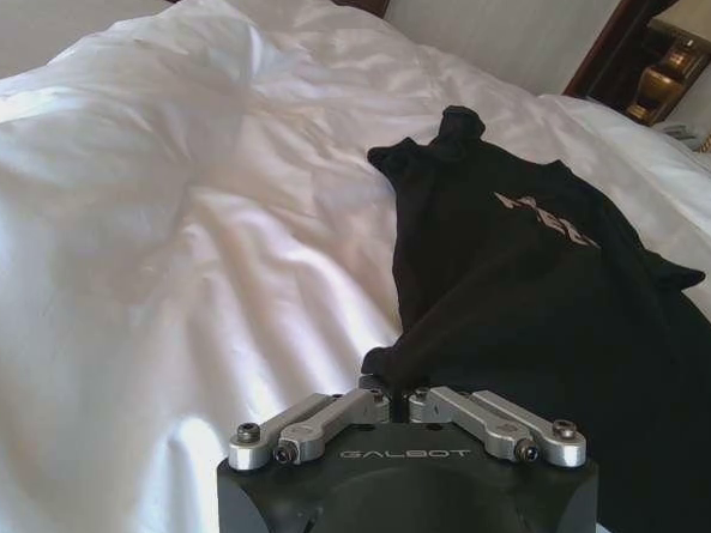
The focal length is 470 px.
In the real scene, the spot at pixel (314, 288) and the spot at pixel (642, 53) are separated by 385 cm, point to point.
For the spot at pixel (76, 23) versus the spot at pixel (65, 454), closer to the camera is the spot at pixel (65, 454).
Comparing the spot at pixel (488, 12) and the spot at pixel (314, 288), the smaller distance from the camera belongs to the spot at pixel (314, 288).
